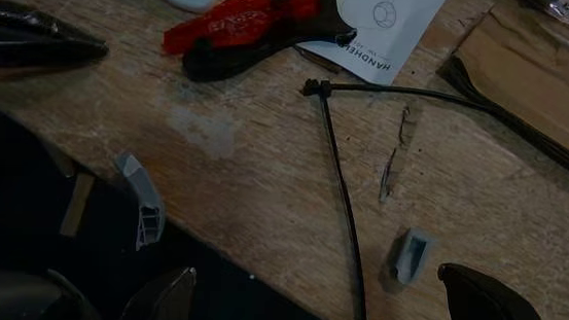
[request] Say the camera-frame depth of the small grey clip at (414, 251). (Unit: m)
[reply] Around 0.148 m
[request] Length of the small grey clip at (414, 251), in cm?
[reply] Around 1.9 cm
